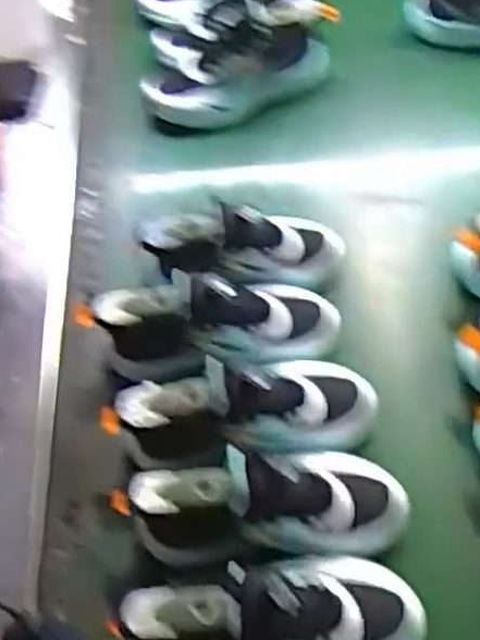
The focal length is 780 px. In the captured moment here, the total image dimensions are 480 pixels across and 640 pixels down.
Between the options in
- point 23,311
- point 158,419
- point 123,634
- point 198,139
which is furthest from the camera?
point 198,139

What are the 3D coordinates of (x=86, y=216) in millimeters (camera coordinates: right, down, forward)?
(-179, -121, 901)

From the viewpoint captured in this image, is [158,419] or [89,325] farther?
[89,325]

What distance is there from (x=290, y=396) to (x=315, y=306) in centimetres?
12.1

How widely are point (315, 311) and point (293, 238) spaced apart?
85 mm

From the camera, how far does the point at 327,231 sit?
82.3cm

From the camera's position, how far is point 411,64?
1013 mm

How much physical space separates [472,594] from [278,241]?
1.237 feet

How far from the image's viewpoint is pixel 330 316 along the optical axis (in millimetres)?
800

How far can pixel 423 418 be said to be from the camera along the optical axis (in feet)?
2.534

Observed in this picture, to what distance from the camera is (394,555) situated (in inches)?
27.02

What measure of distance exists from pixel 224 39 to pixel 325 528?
0.592 metres

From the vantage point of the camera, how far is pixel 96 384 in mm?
786

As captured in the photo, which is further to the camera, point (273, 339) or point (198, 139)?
point (198, 139)

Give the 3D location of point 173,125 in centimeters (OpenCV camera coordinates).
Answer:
(-8.4, -24.5, 96.7)

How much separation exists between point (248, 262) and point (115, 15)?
19.84 inches

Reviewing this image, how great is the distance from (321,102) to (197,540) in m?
0.599

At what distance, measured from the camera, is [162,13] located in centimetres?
104.8

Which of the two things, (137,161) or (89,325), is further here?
(137,161)

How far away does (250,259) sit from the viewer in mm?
792

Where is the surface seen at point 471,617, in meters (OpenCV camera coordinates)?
(0.196, 0.250, 0.674)

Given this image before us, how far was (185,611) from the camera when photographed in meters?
0.593

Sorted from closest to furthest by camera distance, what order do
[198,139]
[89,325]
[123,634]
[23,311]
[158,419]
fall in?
1. [123,634]
2. [158,419]
3. [89,325]
4. [23,311]
5. [198,139]
